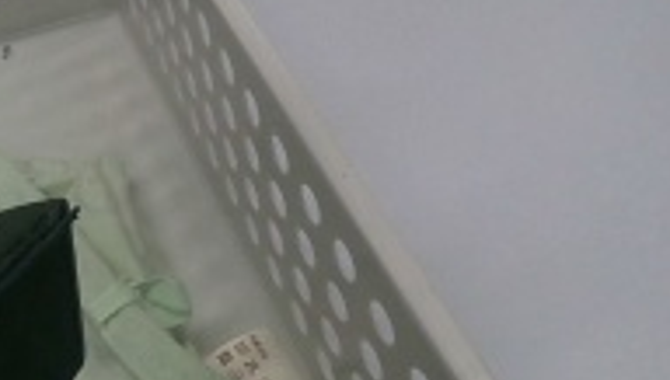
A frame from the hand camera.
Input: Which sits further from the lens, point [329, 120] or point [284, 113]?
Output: Point [329, 120].
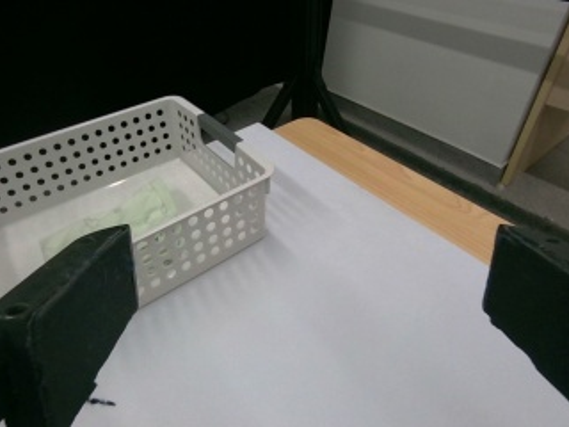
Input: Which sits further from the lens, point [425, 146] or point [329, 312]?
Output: Point [425, 146].
